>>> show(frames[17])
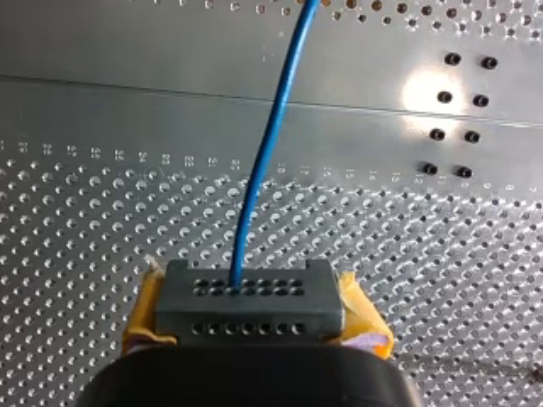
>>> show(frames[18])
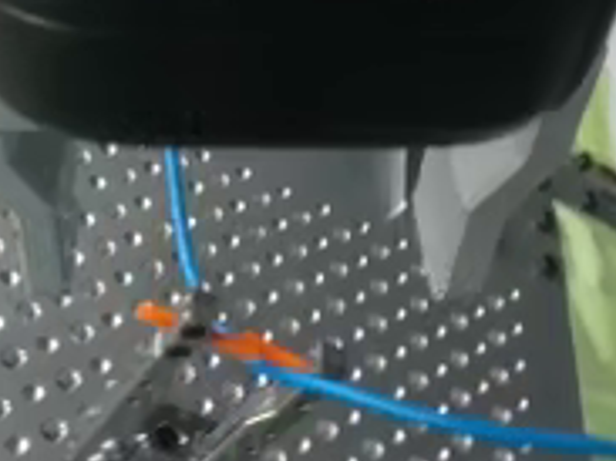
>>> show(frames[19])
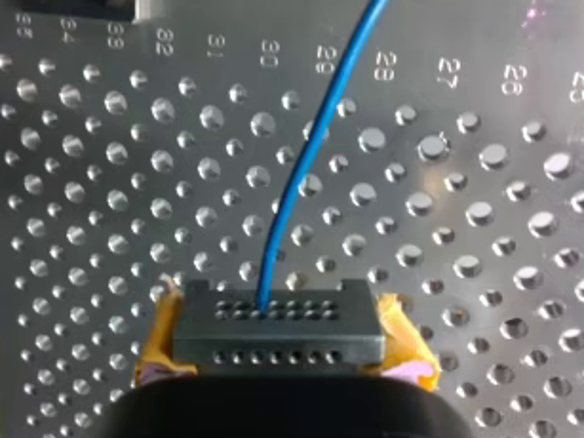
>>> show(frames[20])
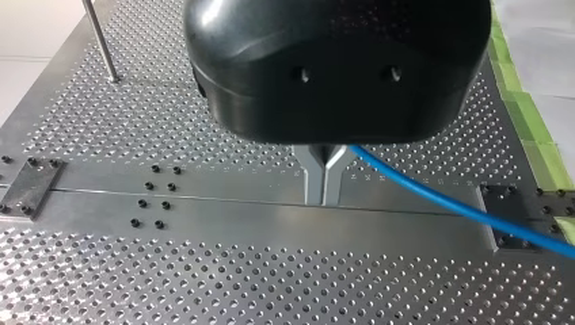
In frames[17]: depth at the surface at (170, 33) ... 406 mm
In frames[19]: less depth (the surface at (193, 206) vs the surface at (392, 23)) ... the surface at (392, 23)
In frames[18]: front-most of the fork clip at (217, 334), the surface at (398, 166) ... the fork clip at (217, 334)
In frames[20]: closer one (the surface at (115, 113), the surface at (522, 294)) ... the surface at (522, 294)
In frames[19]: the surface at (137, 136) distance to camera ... 224 mm
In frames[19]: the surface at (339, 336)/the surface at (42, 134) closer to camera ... the surface at (339, 336)
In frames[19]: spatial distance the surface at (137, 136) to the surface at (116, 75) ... 24 mm
